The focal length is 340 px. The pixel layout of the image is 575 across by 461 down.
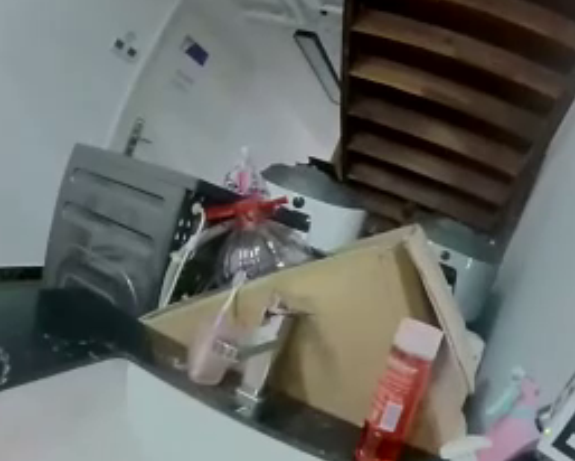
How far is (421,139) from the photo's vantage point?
7.238ft

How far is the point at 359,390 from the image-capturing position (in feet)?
1.65

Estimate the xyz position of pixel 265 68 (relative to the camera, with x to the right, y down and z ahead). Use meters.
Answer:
(-0.312, -1.685, 3.772)

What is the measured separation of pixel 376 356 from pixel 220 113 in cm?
338.1

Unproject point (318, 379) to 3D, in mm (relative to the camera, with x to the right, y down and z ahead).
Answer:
(40, 245, 543)

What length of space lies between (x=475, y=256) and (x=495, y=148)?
0.97 metres

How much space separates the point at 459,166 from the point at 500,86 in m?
0.69

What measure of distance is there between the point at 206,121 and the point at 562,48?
114.11 inches

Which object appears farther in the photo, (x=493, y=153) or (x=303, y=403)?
(x=493, y=153)

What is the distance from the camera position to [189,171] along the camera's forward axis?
3424 mm

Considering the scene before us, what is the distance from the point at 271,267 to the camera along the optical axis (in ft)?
2.82

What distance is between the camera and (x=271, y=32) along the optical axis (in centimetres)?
360.3

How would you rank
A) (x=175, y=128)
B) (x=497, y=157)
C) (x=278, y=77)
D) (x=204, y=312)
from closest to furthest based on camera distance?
(x=204, y=312), (x=497, y=157), (x=175, y=128), (x=278, y=77)

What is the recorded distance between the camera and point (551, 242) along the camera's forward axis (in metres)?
1.19

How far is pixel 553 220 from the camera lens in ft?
4.21

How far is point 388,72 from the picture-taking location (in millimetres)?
2047

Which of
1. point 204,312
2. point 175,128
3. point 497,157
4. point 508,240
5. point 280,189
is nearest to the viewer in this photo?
point 204,312

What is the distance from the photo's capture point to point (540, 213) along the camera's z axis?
1.62 m

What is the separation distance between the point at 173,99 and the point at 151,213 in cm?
239.0

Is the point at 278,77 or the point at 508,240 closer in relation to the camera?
the point at 508,240

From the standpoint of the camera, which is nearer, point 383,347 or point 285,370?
point 383,347

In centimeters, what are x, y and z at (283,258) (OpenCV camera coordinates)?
(-1.2, 6.7, 87.3)

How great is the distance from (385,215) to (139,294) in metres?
2.30
